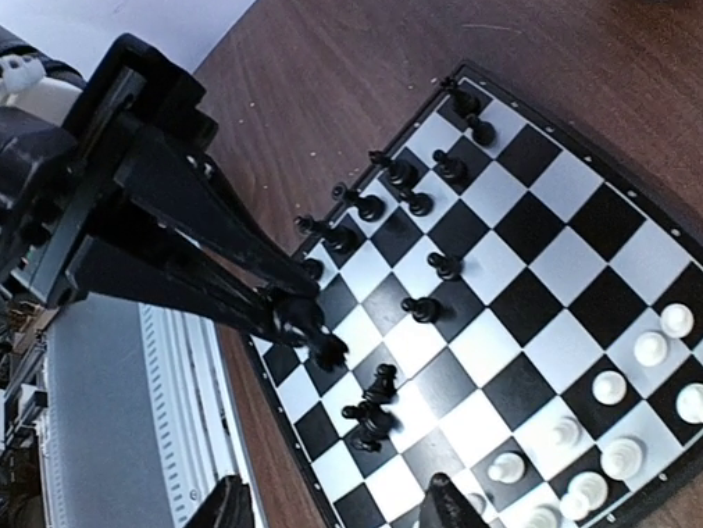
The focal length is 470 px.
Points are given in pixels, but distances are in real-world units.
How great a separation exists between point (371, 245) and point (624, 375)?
18.1 cm

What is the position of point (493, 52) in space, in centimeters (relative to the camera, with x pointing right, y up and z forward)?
(10.6, 15.3, 31.1)

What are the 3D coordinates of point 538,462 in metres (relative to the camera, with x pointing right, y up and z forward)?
(0.095, -0.101, 0.213)

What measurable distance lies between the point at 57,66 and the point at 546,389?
265 millimetres

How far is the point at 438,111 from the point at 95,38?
1.834 ft

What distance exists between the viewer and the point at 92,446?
542mm

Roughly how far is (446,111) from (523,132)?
61 mm

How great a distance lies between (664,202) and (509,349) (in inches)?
4.47

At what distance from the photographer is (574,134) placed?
0.245 metres

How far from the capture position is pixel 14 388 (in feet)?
2.622

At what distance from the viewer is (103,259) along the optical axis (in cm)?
13.2

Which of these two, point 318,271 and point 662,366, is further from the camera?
point 318,271

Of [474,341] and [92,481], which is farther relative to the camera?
[92,481]

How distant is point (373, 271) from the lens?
31.1 cm

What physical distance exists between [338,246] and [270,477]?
7.40 inches

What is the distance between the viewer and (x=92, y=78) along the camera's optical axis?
5.00 inches

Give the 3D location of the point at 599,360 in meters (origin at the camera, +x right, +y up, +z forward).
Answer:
(0.123, -0.048, 0.209)

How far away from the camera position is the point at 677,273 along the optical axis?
193 millimetres

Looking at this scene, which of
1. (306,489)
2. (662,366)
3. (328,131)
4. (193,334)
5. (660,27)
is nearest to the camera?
(662,366)

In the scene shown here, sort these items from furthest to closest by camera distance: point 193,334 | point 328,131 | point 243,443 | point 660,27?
point 193,334 → point 328,131 → point 243,443 → point 660,27

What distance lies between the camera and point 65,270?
0.132 m

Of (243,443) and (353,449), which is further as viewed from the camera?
(243,443)

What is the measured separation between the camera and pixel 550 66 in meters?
0.280
